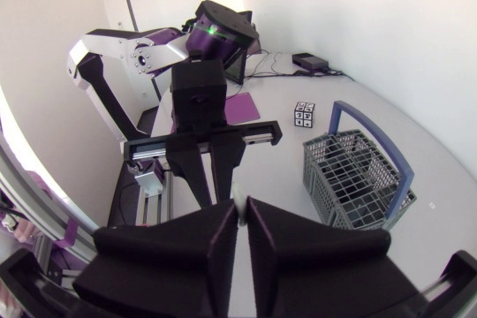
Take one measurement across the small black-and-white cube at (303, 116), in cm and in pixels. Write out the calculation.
Actual span ≈ 8.0 cm
Opposite edges: (302, 126), (305, 102)
Span in pixels = √((305 - 302)² + (126 - 102)²) = 24 px
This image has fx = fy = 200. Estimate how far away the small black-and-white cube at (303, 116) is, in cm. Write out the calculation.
Distance from the camera = focal length × actual span / span in pixels = 200 × 8.0 / 24 = 66.7 cm
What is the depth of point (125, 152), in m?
0.175
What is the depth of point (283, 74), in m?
1.031
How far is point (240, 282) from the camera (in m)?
0.316
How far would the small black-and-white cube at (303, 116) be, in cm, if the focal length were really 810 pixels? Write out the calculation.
Distance from the camera = focal length × actual span / span in pixels = 810 × 8.0 / 24 = 270.0 cm
